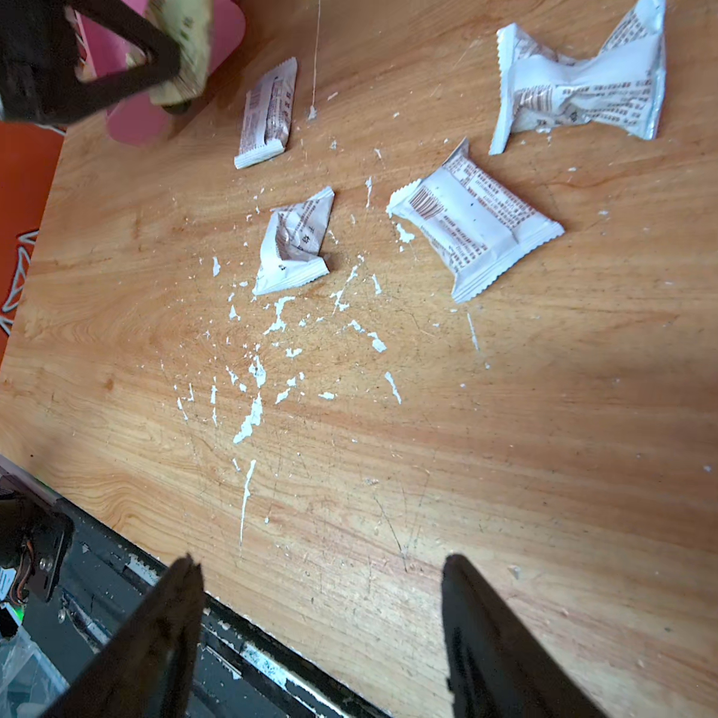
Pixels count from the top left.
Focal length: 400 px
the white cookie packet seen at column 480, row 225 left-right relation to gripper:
Right
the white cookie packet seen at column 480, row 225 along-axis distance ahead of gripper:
0.142 m
